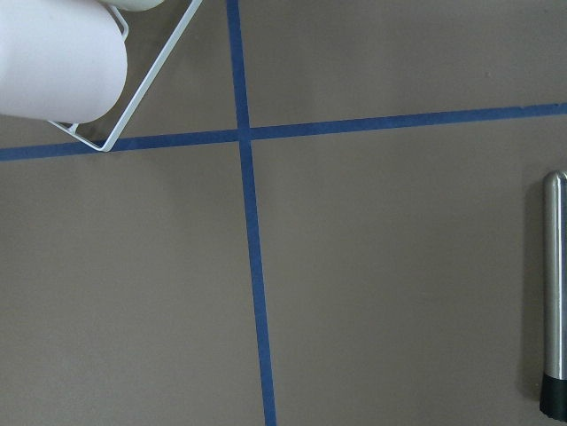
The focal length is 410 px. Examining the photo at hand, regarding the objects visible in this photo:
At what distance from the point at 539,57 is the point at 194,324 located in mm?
366

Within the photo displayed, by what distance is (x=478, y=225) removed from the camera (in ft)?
1.157

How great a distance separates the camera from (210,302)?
1.138ft

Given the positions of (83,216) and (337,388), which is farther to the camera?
(337,388)

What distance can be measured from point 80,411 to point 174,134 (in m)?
0.247

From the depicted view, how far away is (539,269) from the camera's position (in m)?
0.358

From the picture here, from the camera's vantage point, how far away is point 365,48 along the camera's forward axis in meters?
0.335

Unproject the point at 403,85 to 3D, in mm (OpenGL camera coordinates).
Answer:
(98, 107, -340)

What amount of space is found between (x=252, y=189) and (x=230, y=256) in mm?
58

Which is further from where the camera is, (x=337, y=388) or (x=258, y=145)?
(x=337, y=388)

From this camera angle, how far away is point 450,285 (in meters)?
0.356

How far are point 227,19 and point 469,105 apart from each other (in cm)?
21.0

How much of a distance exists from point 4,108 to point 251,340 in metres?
0.245

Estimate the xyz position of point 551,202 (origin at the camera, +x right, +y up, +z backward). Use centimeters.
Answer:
(23.0, 1.1, -35.3)

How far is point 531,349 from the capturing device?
0.364 m

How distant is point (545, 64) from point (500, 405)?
29.8 cm

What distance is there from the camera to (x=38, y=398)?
346 mm

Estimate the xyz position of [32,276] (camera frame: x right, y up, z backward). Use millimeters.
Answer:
(-206, -50, -337)

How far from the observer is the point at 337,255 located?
0.349 m

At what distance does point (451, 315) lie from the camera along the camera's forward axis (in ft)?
1.176
